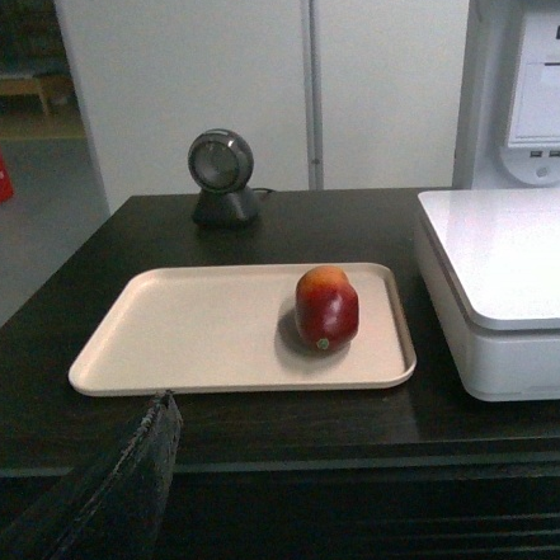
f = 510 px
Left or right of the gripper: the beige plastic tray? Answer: left
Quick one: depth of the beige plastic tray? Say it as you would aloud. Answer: fifty-one centimetres
